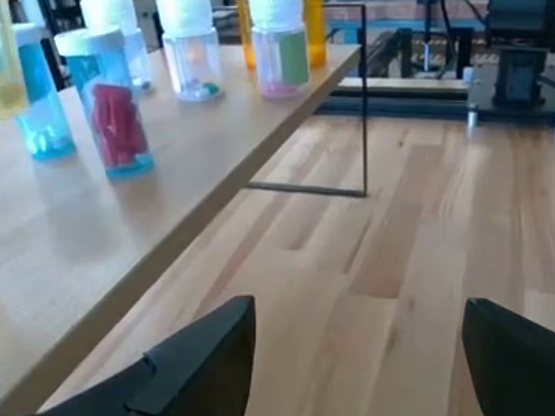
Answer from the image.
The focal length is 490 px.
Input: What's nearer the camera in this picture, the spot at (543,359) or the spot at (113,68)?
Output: spot at (543,359)
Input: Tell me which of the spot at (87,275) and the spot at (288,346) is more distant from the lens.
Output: spot at (288,346)
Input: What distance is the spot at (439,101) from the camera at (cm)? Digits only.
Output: 66.0
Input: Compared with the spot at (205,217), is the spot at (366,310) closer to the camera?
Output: no
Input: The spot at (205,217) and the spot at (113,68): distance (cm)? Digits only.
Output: 7.8
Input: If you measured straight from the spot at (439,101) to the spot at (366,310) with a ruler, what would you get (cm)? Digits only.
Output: 41.5
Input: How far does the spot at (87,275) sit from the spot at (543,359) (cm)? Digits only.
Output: 14.2
